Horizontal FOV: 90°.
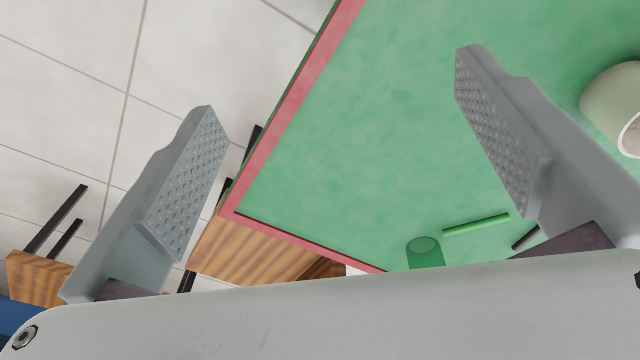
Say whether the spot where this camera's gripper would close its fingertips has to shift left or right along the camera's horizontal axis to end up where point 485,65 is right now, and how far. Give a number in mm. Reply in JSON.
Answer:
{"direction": "right", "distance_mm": 52}

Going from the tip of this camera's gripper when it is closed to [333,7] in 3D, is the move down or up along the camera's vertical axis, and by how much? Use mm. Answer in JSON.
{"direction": "up", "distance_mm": 176}

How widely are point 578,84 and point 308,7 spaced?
0.870 meters

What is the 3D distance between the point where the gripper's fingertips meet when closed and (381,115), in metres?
0.346

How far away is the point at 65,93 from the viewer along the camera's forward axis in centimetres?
131.8

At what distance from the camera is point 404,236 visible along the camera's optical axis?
2.156 feet

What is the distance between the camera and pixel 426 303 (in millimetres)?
43

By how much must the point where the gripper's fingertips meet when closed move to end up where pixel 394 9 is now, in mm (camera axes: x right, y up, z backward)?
(83, 165, -235)

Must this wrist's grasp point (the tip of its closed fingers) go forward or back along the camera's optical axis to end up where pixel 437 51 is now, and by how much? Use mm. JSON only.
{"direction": "forward", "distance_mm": 265}

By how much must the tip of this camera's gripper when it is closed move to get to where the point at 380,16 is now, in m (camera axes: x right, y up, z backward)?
(0.068, 0.160, -0.240)

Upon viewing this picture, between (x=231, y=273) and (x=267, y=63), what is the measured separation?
819mm

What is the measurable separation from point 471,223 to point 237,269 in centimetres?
91.2

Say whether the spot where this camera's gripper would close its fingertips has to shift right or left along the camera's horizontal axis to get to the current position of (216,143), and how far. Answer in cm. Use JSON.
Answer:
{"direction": "left", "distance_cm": 5.0}

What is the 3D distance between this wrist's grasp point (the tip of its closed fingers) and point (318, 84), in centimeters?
31.6

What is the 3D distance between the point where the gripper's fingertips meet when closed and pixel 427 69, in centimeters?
33.2

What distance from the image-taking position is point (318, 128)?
491 millimetres

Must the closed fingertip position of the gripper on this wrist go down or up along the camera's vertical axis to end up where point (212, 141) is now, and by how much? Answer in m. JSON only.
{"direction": "down", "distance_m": 0.018}

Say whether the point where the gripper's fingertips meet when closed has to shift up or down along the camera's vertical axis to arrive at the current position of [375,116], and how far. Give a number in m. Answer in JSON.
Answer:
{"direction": "up", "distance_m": 0.059}

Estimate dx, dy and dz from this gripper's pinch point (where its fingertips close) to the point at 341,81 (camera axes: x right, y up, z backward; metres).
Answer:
(0.025, 0.100, -0.297)

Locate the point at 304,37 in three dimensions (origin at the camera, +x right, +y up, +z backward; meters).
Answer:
(-0.055, 0.503, -1.135)
